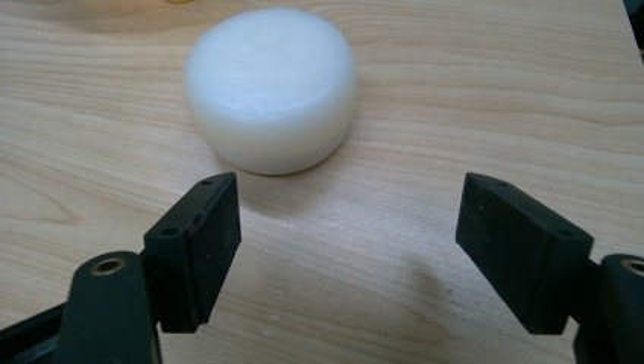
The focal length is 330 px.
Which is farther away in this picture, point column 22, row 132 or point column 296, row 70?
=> point column 22, row 132
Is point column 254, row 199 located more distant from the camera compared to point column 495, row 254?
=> yes
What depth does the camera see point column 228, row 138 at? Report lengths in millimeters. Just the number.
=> 115
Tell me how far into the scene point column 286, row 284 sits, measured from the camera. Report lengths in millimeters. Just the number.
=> 114
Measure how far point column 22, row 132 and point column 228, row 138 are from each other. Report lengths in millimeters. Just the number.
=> 111
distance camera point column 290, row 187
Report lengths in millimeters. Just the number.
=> 134
